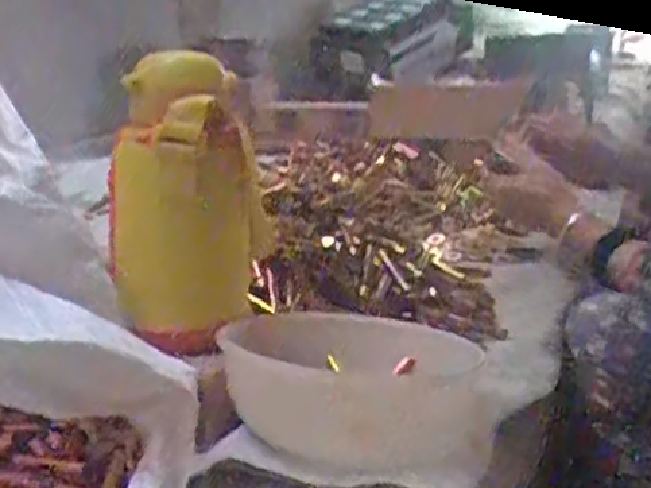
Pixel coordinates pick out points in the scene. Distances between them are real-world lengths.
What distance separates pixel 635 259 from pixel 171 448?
1.827 feet

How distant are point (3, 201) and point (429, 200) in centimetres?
61.0

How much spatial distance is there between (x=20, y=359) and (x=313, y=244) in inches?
12.29

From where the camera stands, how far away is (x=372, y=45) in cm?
154.7

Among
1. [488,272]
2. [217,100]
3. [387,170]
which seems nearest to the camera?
[217,100]

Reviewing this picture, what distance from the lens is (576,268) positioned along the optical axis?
0.844 metres

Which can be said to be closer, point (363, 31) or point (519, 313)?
point (519, 313)

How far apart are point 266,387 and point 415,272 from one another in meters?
0.286

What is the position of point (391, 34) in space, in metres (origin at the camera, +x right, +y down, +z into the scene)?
(0.121, -0.386, 1.544)

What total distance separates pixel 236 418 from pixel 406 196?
574 millimetres

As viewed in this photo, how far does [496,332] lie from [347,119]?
0.497 metres

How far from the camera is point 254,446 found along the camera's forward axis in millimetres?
473

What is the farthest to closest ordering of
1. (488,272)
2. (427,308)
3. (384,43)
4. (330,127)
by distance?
(384,43)
(330,127)
(488,272)
(427,308)

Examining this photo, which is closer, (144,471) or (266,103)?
(144,471)

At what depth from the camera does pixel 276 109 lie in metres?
1.249

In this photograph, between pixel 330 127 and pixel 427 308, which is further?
pixel 330 127

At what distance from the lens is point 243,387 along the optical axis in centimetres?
47.1

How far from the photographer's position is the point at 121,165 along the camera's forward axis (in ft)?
1.628

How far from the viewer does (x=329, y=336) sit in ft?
1.818

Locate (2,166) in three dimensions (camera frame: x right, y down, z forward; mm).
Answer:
(-187, -45, 473)

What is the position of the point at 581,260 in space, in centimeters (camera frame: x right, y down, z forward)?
(25.0, 1.6, 82.7)

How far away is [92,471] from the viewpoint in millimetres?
402

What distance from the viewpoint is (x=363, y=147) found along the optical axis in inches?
44.43
